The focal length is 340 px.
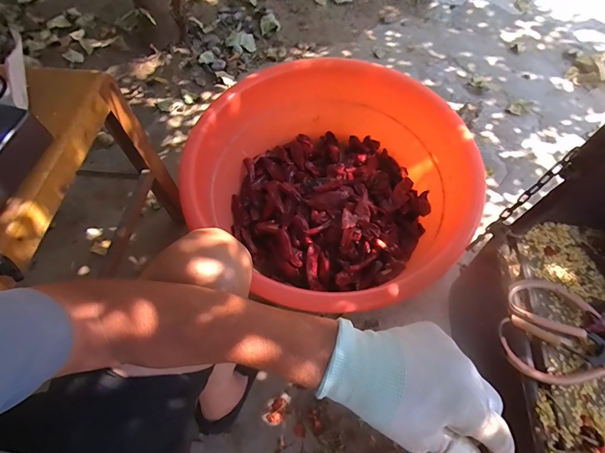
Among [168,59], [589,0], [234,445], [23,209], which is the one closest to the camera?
[23,209]

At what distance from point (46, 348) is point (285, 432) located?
58.6cm

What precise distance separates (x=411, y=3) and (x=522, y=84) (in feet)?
1.677

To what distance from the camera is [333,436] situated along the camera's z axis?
2.271ft

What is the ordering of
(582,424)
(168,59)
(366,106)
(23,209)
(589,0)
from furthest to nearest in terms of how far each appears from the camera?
1. (589,0)
2. (168,59)
3. (366,106)
4. (23,209)
5. (582,424)

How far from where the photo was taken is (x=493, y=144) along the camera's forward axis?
41.05 inches

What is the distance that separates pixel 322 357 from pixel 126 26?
1324mm

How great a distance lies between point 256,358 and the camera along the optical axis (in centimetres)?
26.1

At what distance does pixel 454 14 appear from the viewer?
4.289ft

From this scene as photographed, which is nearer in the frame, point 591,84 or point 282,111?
point 282,111

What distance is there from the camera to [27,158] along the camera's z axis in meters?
0.423

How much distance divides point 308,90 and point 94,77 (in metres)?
0.492

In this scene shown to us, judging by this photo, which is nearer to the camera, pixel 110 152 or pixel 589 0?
pixel 110 152

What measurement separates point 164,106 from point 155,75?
0.151 metres

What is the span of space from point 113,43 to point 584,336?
139.7cm

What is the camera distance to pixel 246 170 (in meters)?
0.911

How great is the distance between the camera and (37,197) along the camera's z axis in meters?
0.428

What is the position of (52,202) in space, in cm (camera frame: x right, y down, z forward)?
(-33.4, -3.3, 44.7)

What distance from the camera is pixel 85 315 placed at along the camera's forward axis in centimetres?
26.7

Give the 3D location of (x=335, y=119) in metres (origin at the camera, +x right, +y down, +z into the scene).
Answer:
(0.087, -0.289, 0.929)

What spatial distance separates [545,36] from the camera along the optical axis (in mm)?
1283

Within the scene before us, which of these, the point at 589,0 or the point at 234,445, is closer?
the point at 234,445

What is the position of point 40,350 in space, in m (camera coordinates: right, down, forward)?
(-0.179, 0.084, 0.228)
